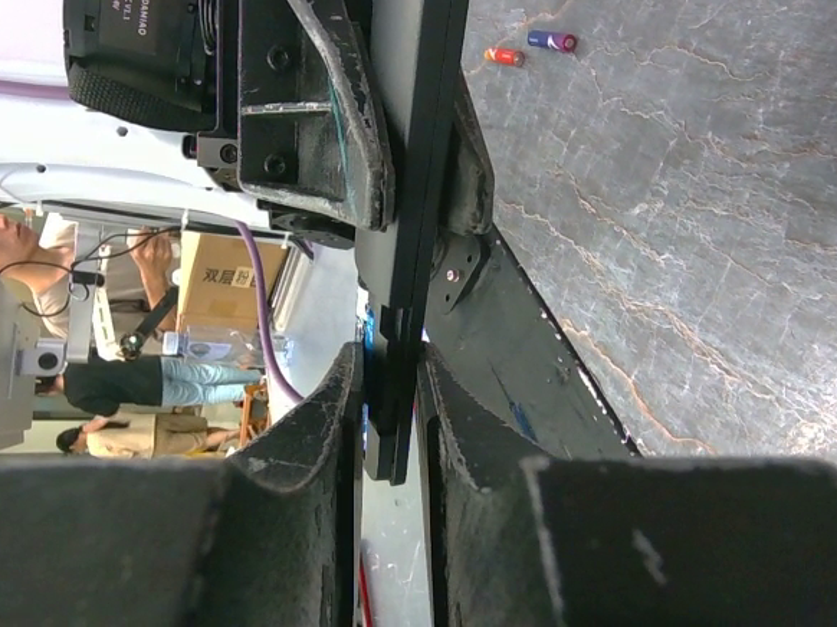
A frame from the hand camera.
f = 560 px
From the fingertips, the distance to the orange battery at pixel (511, 58) comes to 330 mm.
